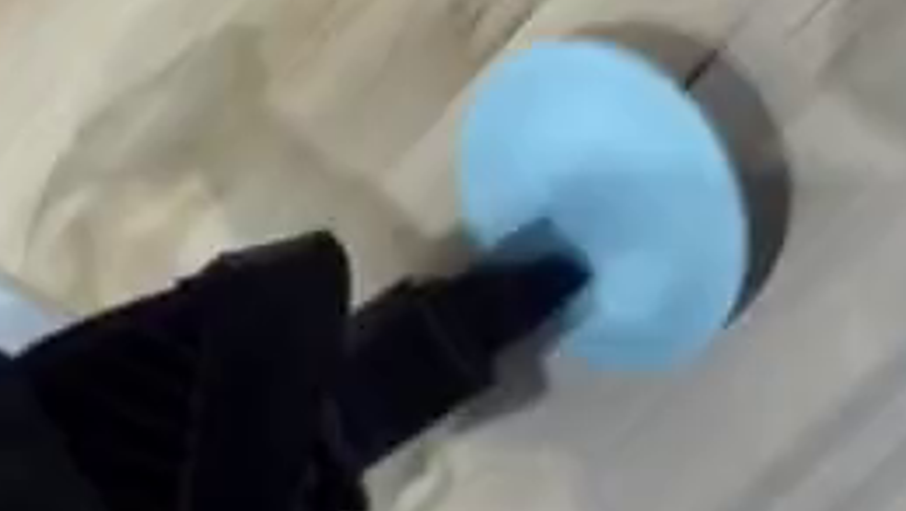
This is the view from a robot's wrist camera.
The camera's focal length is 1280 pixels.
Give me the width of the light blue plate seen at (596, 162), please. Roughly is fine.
0.11 m
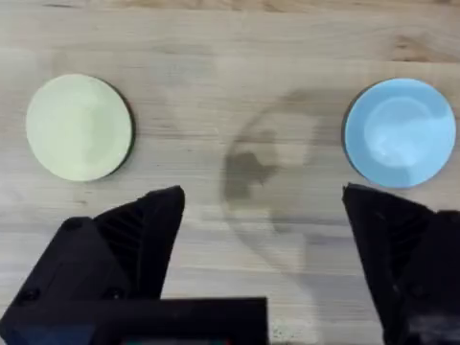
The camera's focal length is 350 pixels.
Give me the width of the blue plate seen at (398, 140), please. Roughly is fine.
0.12 m
